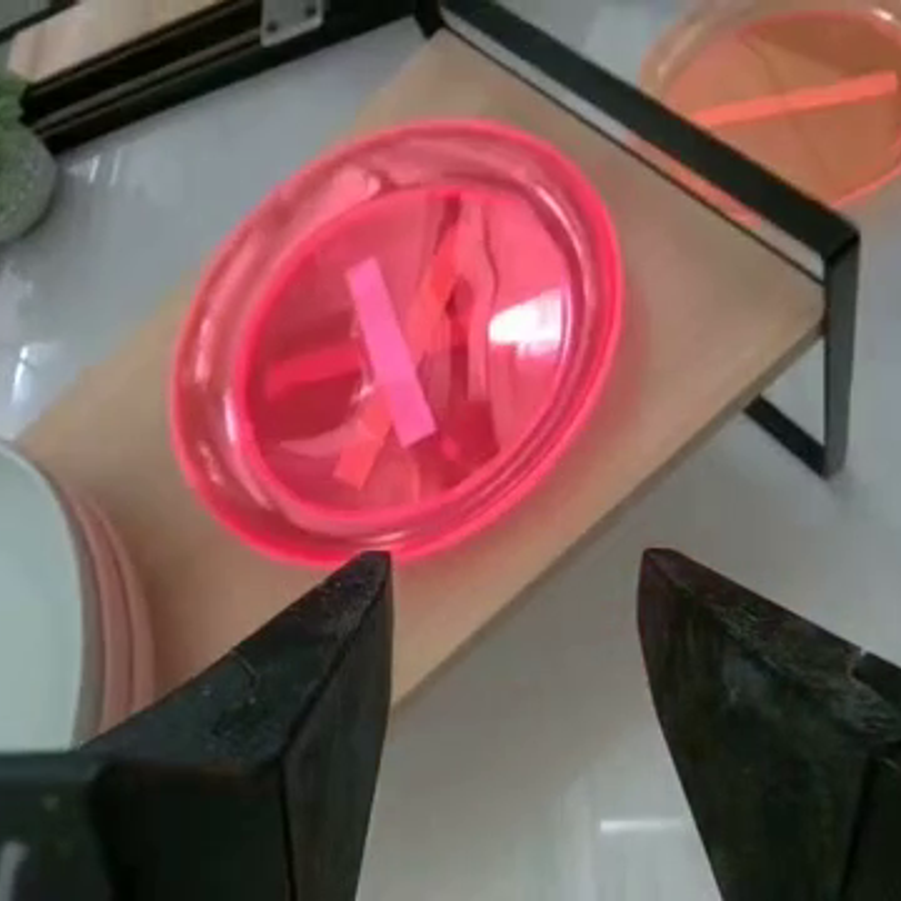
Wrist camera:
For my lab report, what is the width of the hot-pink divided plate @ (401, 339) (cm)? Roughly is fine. In reality, the hot-pink divided plate @ (401, 339) is 16cm wide.
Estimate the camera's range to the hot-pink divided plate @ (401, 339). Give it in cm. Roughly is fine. The photo places the hot-pink divided plate @ (401, 339) at a depth of 27cm.
